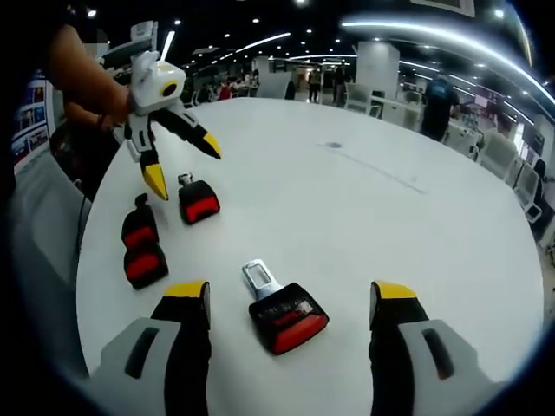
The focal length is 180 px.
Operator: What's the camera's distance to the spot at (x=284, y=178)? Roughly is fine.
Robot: Roughly 33 cm.
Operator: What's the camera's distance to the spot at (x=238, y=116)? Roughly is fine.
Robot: Roughly 82 cm.
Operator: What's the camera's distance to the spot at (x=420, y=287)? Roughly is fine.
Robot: Roughly 15 cm.
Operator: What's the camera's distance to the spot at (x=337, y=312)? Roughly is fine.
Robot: Roughly 14 cm.
